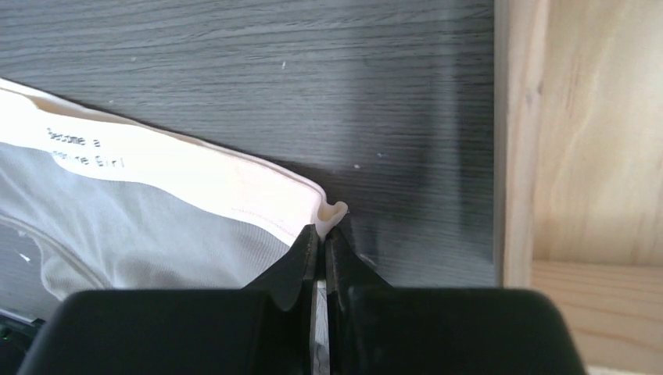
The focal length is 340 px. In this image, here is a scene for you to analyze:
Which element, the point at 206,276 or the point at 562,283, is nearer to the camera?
the point at 562,283

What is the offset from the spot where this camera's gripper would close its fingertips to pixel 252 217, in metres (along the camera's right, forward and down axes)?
(-0.035, 0.025, -0.005)

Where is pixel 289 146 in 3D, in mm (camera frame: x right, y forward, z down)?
(-17, 153, -20)

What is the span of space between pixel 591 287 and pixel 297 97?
0.130m

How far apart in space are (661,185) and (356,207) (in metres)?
0.106

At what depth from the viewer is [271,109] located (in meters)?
0.148

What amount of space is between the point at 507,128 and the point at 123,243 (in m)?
0.249

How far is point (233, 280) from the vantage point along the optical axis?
0.210m

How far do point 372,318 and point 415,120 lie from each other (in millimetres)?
107

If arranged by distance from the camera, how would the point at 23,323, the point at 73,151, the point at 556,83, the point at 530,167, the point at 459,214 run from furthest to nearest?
the point at 23,323, the point at 73,151, the point at 459,214, the point at 556,83, the point at 530,167

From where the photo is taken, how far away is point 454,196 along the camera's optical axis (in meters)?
0.137

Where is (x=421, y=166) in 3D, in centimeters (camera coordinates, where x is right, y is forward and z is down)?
(3.8, 13.6, -1.0)

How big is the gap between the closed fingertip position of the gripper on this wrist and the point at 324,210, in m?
0.011

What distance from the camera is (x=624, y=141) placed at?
0.345ft

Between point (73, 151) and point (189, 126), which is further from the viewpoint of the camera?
point (73, 151)

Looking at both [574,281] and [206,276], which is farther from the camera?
[206,276]

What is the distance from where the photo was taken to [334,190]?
156 mm

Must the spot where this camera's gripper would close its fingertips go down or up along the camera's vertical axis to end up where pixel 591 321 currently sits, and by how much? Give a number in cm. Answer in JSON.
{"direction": "down", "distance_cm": 2.3}

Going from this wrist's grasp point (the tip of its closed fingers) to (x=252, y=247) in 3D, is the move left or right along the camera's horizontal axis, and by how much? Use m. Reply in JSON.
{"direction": "left", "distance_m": 0.039}

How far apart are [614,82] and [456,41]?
4.7 cm

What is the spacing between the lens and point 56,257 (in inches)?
10.94

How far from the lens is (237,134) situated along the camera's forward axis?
0.525 ft

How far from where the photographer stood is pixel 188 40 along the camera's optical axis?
0.145 m

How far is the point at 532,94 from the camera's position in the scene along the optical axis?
0.224 feet

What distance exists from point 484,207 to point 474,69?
0.176ft

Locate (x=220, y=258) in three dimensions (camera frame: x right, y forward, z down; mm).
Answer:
(-65, 206, 41)

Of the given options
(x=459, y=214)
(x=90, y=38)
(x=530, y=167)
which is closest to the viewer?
(x=530, y=167)
